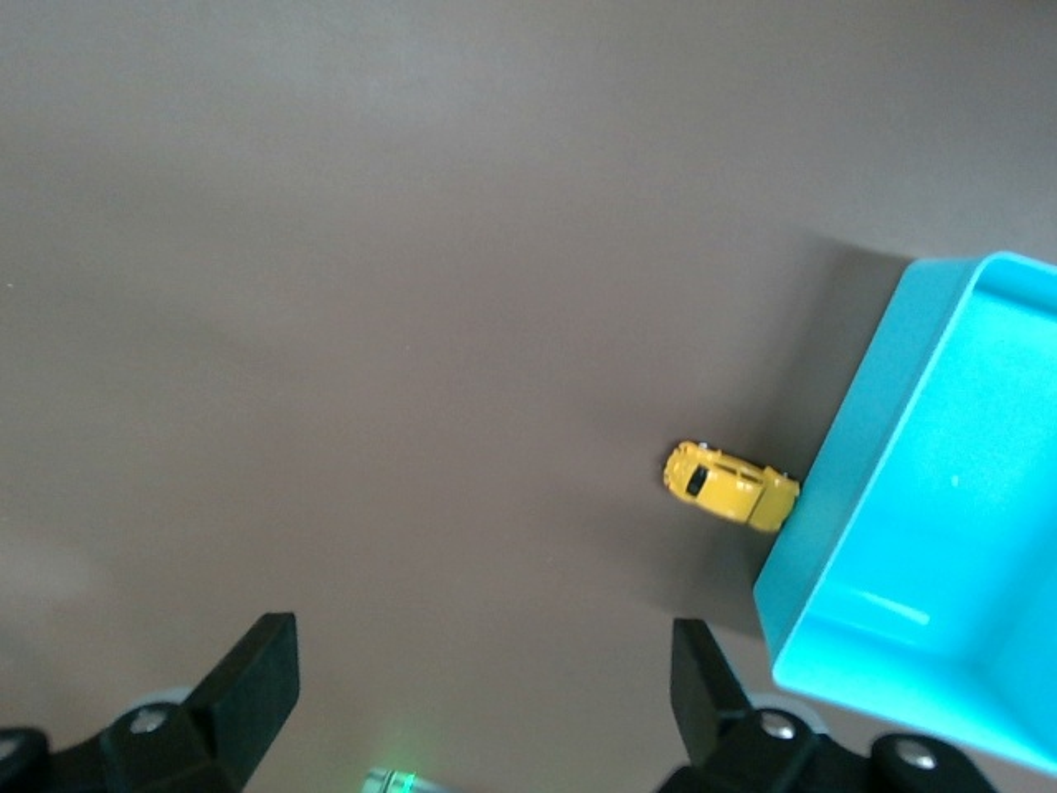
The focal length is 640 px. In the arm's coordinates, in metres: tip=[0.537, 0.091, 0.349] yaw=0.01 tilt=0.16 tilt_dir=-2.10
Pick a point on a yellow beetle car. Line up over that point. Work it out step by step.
Yellow beetle car: at (739, 491)
Going straight down, the gripper lands at: (550, 362)
Offset right in the picture ≈ 0.147 m
Offset up in the picture ≈ -0.095 m
Picture right, in the arm's axes = (cos(yaw), sin(yaw)) = (cos(0.01), sin(0.01)) = (1.000, 0.010)
Picture up, in the arm's axes = (-sin(yaw), cos(yaw)) = (-0.010, 1.000)
Move = offset right × picture right + offset up × picture up = 0.147 × (1.000, 0.010) + (-0.095) × (-0.010, 1.000) = (0.148, -0.094) m
New position = tip + move = (0.537, 0.091) + (0.148, -0.094) = (0.685, -0.003) m
Length of the move = √(0.148² + (-0.094)²) = 0.175 m
Already lined up (within 0.02 m)? 0.175 ≥ 0.02, so no
